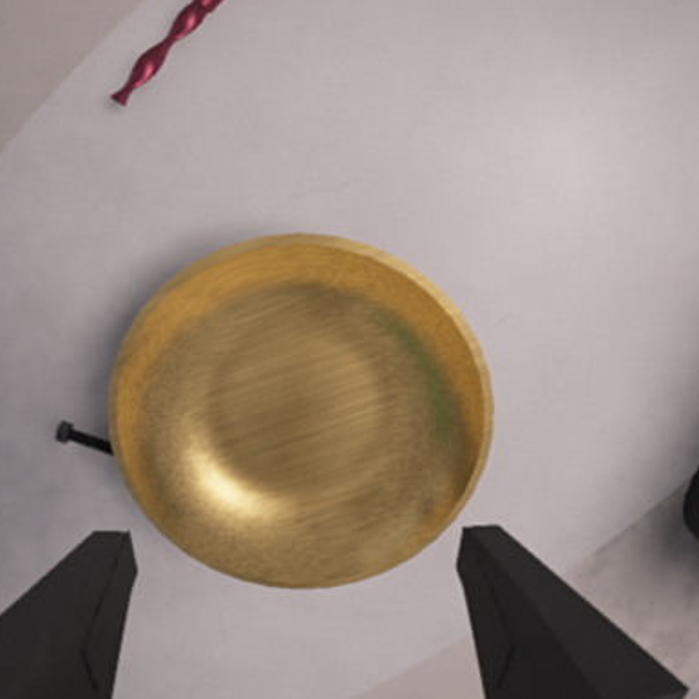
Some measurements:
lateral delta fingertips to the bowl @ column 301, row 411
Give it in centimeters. 0.3 cm right.
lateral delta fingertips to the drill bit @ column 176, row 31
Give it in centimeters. 3.5 cm left.
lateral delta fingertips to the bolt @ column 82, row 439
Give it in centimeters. 7.5 cm left.
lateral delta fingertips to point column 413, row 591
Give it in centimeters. 5.0 cm right.
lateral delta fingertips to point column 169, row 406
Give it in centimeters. 4.0 cm left.
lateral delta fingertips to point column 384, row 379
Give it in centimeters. 2.9 cm right.
